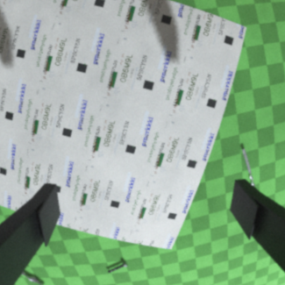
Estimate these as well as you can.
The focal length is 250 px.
State whether the bolt at (x=117, y=267) appears left or right of the gripper.

Left.

Please give the horizontal and the vertical move that line up the jaws with the sheet of paper at (x=69, y=96).

56mm left; 54mm up.

Fingertips to the drill bit at (x=247, y=166): how far?

Around 106mm.

Figure out if the end effector must move up or down in its own image frame to point at the bolt at (x=117, y=267).

Down.

